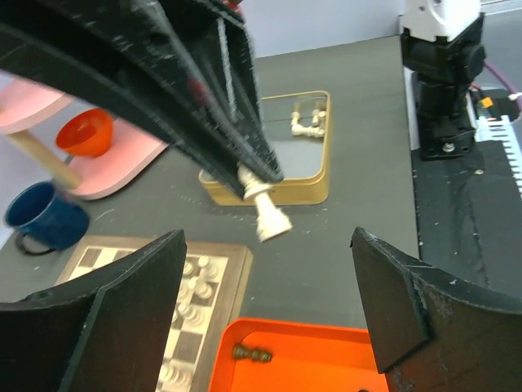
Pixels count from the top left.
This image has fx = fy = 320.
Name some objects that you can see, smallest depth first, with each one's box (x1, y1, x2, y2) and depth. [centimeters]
1. orange tray: [209, 318, 389, 392], 33.3 cm
2. dark brown chess piece: [232, 344, 272, 363], 34.1 cm
3. wooden chessboard: [56, 236, 253, 392], 35.0 cm
4. pink tiered shelf: [0, 78, 166, 199], 45.8 cm
5. blue mug: [5, 182, 90, 256], 47.5 cm
6. orange bowl: [55, 109, 113, 158], 62.2 cm

